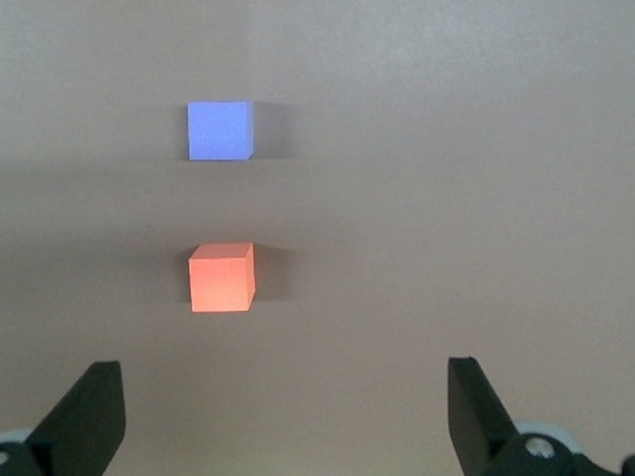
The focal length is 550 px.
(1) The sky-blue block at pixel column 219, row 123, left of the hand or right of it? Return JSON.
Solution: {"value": "left"}
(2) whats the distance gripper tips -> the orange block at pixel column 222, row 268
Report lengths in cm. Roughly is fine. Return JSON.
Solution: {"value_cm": 45}
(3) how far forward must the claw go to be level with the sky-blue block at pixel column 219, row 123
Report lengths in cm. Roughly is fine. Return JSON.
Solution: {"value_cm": 41}
